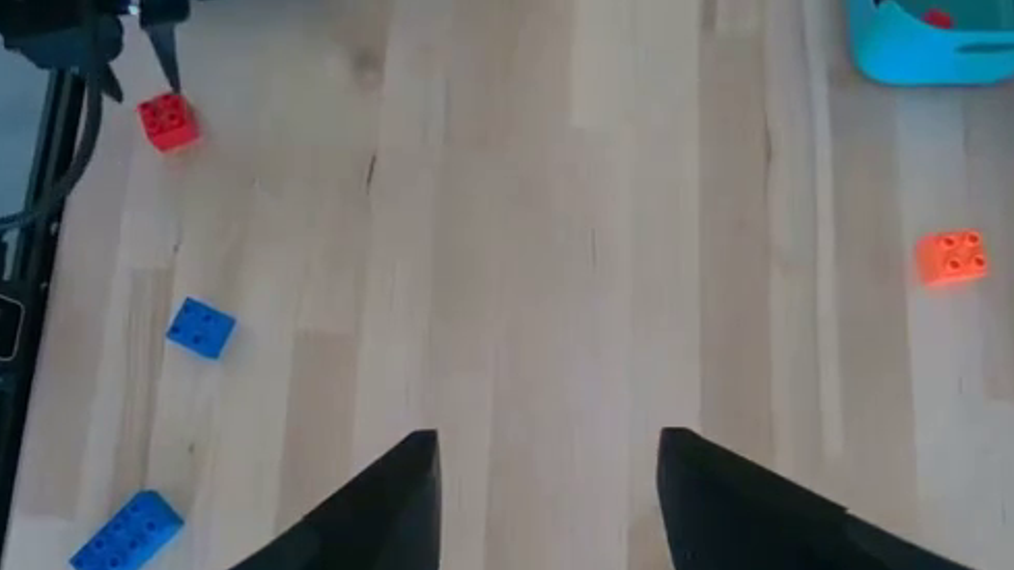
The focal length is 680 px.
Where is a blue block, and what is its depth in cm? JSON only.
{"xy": [146, 521], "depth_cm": 44.7}
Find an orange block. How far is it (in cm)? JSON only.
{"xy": [952, 255], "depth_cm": 45.4}
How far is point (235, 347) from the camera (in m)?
0.486
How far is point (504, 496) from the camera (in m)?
0.458
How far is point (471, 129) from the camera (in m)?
0.508
